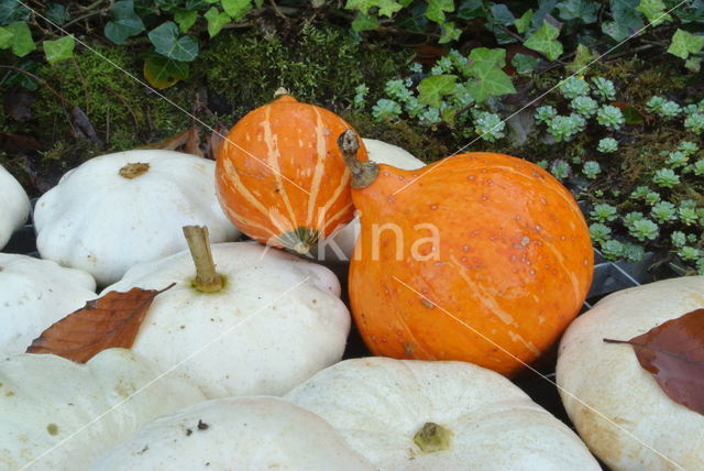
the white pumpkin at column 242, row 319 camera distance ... 80.2 cm
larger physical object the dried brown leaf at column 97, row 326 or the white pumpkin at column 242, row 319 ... the white pumpkin
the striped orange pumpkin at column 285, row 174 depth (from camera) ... 81.3 cm
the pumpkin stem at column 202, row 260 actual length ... 5.1 cm
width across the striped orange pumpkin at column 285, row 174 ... 12.1 cm
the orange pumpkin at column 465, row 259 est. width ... 17.2 cm
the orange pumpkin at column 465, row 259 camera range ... 76.9 cm
